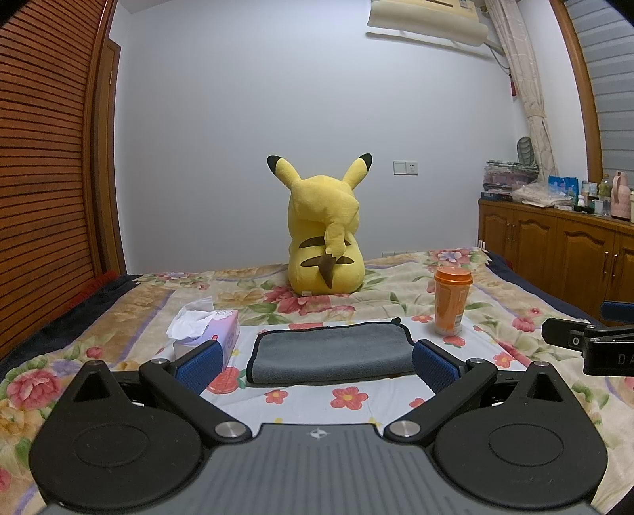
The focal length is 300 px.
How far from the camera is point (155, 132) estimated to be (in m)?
1.57

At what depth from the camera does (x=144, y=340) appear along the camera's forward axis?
22.97 inches

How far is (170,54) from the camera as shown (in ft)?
4.62

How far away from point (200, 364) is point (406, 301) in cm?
75.0

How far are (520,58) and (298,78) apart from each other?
155.8 centimetres

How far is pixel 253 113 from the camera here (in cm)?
162.0

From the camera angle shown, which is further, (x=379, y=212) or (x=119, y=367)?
(x=379, y=212)

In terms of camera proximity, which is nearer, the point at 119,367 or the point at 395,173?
the point at 119,367

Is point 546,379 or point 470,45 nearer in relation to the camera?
point 546,379

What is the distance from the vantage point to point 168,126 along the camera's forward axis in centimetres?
156.8

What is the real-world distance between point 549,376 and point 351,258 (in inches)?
32.14

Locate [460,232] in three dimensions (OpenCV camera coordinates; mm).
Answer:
(1013, -304, 1962)

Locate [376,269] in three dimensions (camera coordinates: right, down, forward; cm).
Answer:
(20.9, -2.0, 109.5)

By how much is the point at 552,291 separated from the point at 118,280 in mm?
2016

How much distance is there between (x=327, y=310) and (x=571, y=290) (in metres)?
1.29

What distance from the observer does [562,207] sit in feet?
3.81

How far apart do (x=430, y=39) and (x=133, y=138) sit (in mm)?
2245

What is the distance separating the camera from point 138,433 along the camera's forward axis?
50 millimetres

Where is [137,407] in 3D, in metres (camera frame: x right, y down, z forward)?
(-0.048, 0.035, 0.060)

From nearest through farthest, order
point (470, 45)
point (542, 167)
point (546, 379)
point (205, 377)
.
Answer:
point (546, 379)
point (205, 377)
point (542, 167)
point (470, 45)

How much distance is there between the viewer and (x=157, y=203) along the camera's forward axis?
1705 millimetres

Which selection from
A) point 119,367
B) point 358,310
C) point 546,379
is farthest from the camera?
point 358,310

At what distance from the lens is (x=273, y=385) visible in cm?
44.0
